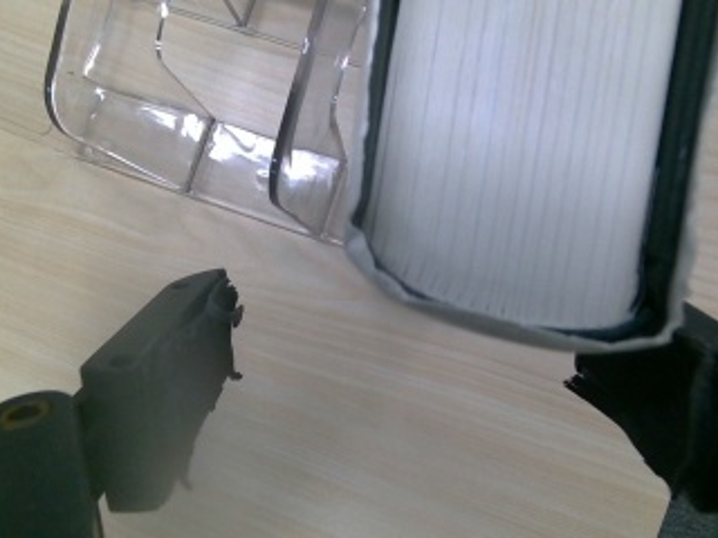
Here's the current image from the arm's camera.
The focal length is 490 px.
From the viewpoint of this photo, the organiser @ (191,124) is 28 cm away.
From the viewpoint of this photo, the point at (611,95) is 8 cm away.
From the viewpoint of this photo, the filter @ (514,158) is 9 cm away.
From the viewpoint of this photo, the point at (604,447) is 26 cm away.
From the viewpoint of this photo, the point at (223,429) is 28 cm away.
